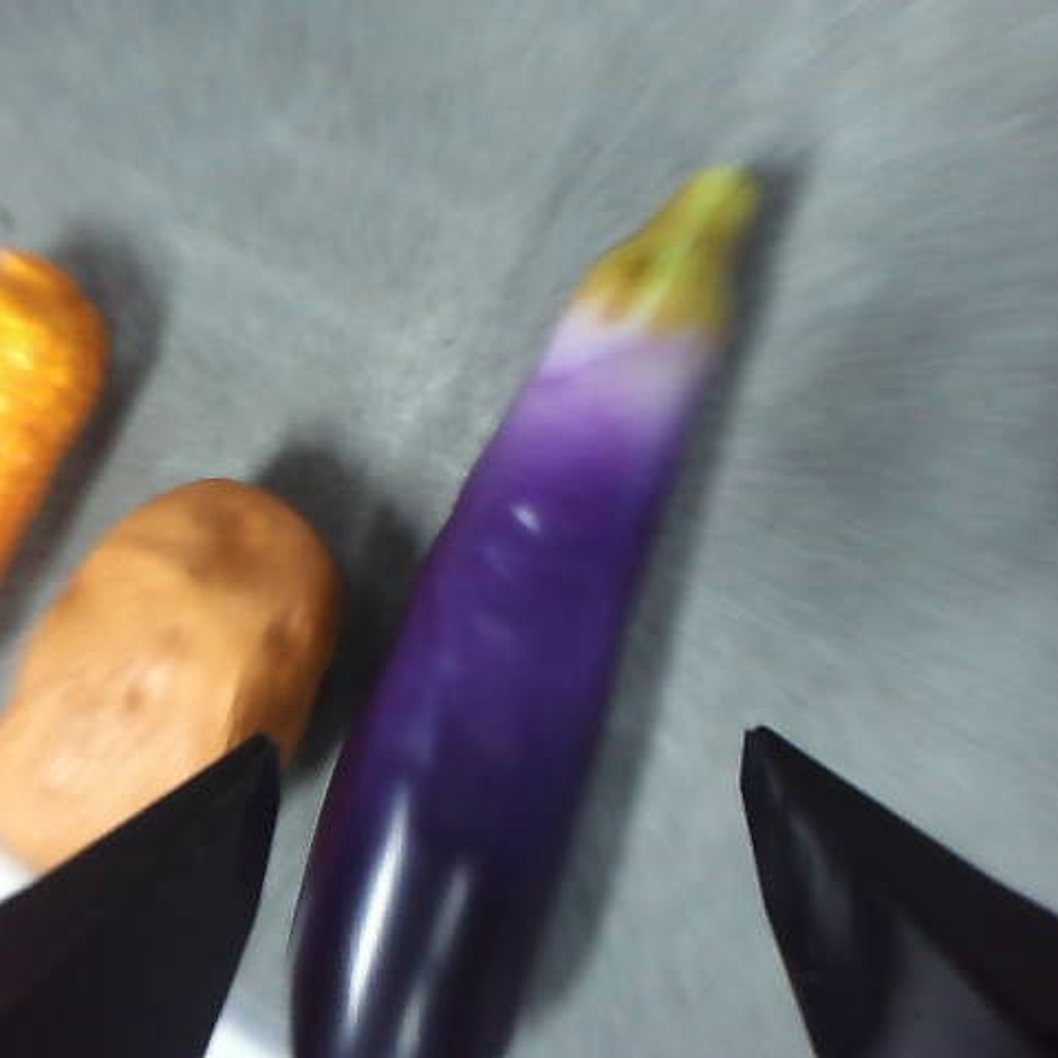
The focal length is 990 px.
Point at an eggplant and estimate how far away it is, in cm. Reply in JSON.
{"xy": [514, 664], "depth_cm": 17.6}
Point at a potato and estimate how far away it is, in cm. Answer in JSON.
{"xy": [173, 664], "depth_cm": 19.2}
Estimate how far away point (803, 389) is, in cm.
20.2
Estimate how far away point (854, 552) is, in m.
0.200
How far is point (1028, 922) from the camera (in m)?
0.078
